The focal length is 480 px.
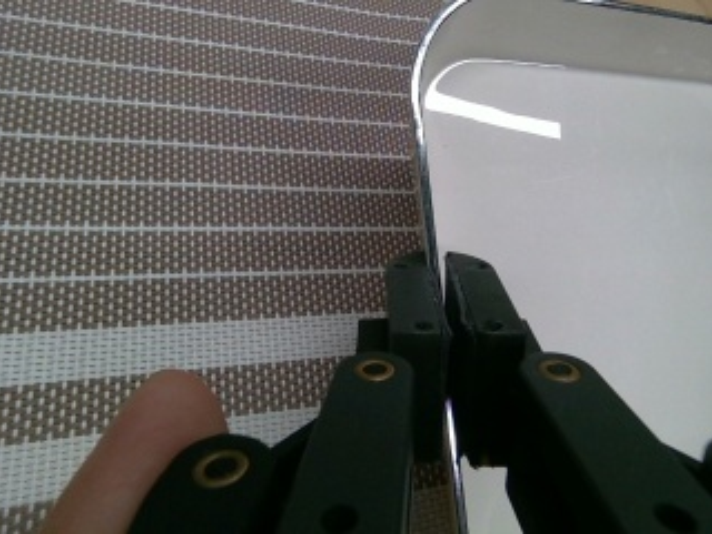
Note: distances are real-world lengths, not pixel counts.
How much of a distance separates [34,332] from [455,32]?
12.7 centimetres

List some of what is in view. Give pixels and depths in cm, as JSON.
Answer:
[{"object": "placemat", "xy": [145, 176], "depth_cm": 12.9}]

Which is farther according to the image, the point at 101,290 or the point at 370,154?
the point at 370,154

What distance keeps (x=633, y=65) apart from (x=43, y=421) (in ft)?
0.648

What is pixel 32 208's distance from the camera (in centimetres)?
11.8

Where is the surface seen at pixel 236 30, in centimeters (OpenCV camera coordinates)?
(-3.8, -7.6, 15.7)

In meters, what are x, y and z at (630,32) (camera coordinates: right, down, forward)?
(0.086, -0.073, 0.143)

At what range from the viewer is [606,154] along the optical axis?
6.15 inches

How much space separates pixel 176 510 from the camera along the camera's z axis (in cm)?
5.2

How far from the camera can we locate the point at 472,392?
7.6 centimetres

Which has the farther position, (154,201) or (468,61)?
(468,61)

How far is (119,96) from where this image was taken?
0.445 feet

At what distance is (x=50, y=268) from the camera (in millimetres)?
114

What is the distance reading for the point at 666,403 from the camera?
137 millimetres

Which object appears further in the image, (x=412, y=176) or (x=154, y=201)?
(x=412, y=176)

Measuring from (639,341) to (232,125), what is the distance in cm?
13.9

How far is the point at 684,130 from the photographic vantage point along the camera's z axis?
0.162 metres

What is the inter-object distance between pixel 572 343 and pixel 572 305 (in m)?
0.012
